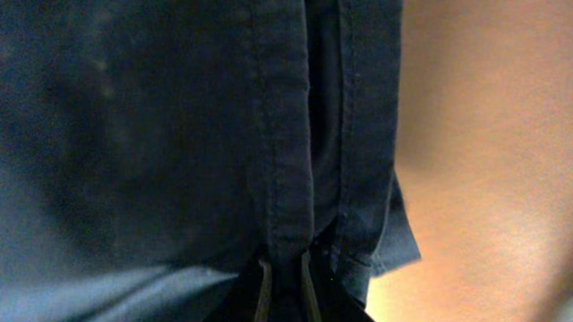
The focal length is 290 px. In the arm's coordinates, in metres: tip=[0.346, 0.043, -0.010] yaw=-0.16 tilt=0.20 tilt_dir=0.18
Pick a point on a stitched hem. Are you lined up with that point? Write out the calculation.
Stitched hem: pixel (291, 161)
Spot straight below the gripper: (283, 266)
Error right in the picture ≈ 0.004 m
Error up in the picture ≈ 0.034 m
Picture right, in the arm's axes = (cos(yaw), sin(yaw)) = (cos(-0.16), sin(-0.16)) = (0.987, -0.159)
Picture up, in the arm's axes = (-sin(yaw), cos(yaw)) = (0.159, 0.987)
Move = error right * picture right + error up * picture up = 0.004 * (0.987, -0.159) + 0.034 * (0.159, 0.987) = (0.009, 0.033) m
Goal = tip + move = (0.346, 0.043) + (0.009, 0.033) = (0.355, 0.076) m
Distance to move = sqrt(0.009^2 + 0.033^2) = 0.034 m
Lined up (within 0.02 m)? 0.034 >= 0.02, so no
